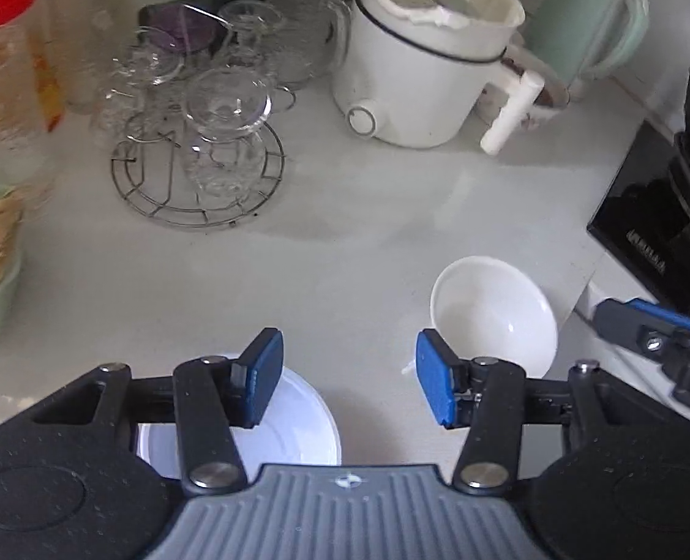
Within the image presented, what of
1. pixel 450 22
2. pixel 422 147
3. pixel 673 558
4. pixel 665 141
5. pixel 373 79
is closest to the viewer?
pixel 673 558

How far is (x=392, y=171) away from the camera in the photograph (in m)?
0.47

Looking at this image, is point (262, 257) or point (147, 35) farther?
point (262, 257)

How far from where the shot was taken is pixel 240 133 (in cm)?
29.6

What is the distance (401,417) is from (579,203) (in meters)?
0.38

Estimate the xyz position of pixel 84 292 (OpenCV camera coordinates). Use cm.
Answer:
(-20.9, 1.4, 32.9)

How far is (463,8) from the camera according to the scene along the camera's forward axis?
14.28 inches

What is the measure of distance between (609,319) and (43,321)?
37.7 centimetres

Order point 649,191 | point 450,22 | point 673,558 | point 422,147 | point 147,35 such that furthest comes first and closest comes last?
point 649,191
point 422,147
point 450,22
point 147,35
point 673,558

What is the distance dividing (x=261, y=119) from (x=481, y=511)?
11.05 inches

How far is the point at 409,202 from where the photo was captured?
0.46 metres

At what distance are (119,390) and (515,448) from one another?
77 mm

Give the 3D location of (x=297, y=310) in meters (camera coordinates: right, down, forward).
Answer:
(-0.038, 0.025, 0.371)

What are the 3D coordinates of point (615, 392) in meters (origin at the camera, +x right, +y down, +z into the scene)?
(0.058, 0.026, 0.085)

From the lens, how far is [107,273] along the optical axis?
1.122 feet

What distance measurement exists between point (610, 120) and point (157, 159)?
0.73 meters

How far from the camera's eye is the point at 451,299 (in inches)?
15.60

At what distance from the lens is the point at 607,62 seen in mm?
558

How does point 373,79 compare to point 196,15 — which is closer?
point 196,15

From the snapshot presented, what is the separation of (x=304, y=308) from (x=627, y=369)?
1.337ft

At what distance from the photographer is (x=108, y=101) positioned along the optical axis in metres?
0.32

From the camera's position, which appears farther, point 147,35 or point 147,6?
point 147,6

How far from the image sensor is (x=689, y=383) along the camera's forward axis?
12.5 cm
